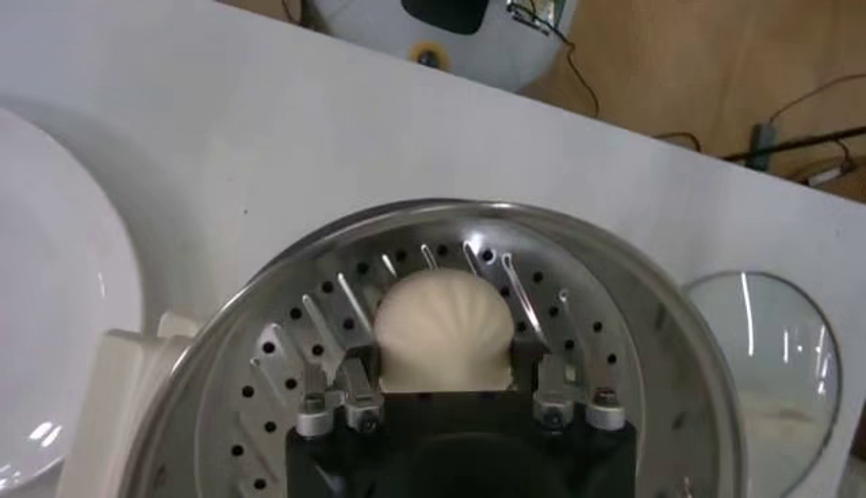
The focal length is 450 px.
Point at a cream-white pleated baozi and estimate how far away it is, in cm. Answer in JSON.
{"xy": [443, 329], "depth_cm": 23.0}
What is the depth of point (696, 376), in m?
0.233
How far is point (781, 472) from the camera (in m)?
0.491
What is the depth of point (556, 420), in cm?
14.8
